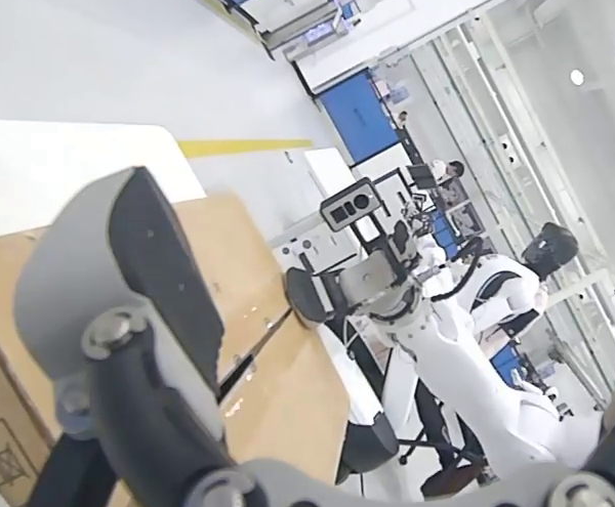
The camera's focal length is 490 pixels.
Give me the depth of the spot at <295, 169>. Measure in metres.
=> ~4.26 m
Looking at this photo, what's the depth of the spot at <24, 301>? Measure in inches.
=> ~3 in
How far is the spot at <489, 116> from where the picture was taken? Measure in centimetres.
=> ~592 cm
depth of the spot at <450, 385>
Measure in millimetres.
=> ~593 mm
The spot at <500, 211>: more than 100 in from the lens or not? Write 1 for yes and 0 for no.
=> 1
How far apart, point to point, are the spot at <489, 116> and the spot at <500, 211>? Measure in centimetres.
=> ~126 cm
